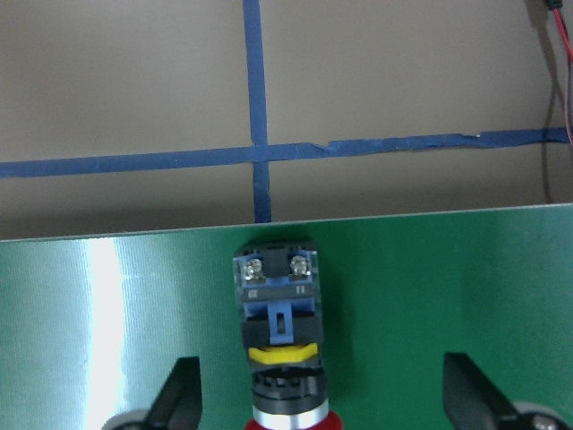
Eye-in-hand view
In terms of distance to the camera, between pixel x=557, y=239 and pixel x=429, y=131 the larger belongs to pixel x=429, y=131.
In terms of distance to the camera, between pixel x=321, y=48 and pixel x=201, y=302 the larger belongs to pixel x=321, y=48.
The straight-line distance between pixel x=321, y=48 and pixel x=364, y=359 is 17.9 cm.
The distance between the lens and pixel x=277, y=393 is 16.2 cm.
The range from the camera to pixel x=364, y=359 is 18.1 cm.
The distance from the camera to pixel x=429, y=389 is 17.9 cm.
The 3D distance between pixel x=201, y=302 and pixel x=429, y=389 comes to 10.5 cm.
